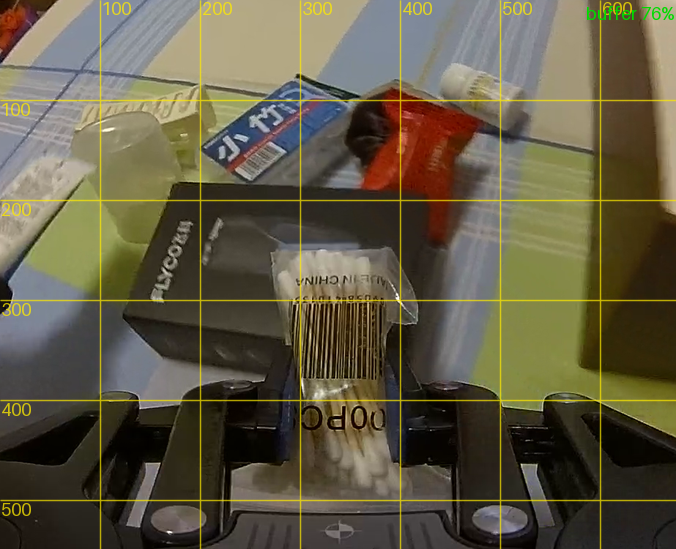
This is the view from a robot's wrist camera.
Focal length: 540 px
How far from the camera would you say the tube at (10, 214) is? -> Around 22.9 centimeters.
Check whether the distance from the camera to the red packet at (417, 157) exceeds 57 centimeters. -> No.
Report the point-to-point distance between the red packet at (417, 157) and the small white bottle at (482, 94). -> Around 7.3 centimeters.
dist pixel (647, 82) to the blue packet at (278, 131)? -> Around 19.7 centimeters.
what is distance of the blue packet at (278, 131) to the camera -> Around 29.8 centimeters.
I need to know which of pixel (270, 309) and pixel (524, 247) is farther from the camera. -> Pixel (524, 247).
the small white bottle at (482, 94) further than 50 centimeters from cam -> No.
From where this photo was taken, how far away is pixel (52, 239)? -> Around 31.8 centimeters.
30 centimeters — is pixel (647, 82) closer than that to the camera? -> Yes.
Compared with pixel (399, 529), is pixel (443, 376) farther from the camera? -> Yes.
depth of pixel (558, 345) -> Around 24.1 centimeters.
